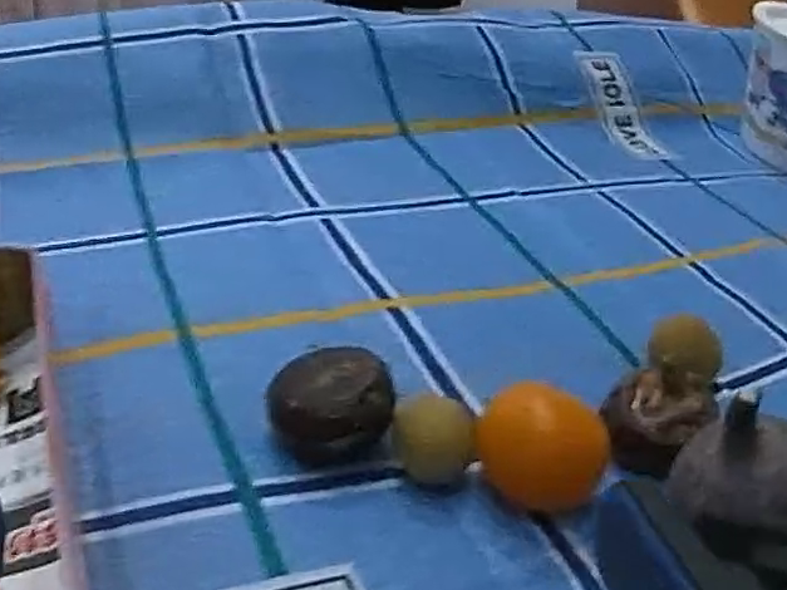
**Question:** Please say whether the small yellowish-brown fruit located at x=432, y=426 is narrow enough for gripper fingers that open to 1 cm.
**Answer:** no

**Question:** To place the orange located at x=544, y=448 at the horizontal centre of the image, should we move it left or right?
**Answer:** left

